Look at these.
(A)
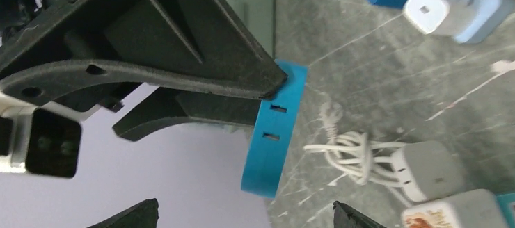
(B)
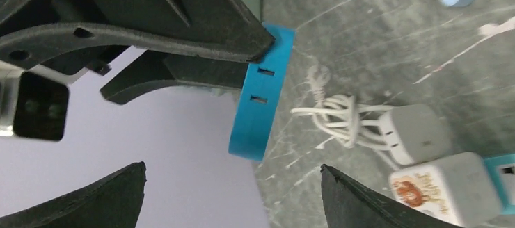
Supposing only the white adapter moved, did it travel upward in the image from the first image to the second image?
yes
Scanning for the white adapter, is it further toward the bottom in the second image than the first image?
no
